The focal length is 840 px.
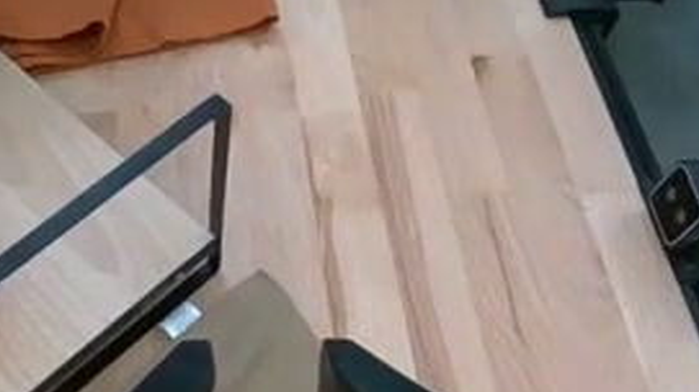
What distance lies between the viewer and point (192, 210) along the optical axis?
60.4 centimetres

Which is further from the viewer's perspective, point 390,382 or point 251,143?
point 251,143

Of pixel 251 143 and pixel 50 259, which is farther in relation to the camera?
pixel 251 143

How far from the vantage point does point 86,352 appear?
0.485 metres

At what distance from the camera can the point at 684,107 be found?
193.3cm

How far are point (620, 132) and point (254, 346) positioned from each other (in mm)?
342

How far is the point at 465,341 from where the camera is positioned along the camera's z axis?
0.571 meters

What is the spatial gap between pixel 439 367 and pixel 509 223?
0.130m

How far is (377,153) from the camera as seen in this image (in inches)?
25.76

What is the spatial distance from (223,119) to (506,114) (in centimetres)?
31.8

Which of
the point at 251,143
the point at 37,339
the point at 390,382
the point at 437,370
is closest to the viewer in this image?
the point at 390,382

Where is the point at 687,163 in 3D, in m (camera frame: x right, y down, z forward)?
(0.220, -0.020, 0.607)

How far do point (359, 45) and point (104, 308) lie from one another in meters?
0.334

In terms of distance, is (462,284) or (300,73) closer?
(462,284)

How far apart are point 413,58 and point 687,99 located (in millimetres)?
1392

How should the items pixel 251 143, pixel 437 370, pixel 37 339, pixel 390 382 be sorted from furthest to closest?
pixel 251 143 → pixel 437 370 → pixel 37 339 → pixel 390 382

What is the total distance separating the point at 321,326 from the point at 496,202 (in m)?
0.167

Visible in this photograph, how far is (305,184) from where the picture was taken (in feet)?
2.061

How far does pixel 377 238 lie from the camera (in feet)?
1.997

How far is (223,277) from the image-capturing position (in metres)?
0.574

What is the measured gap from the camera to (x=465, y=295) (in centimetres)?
59.1

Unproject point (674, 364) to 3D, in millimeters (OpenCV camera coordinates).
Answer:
(205, 110, 579)

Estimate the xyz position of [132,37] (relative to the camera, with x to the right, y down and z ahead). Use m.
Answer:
(-0.181, -0.133, 0.685)
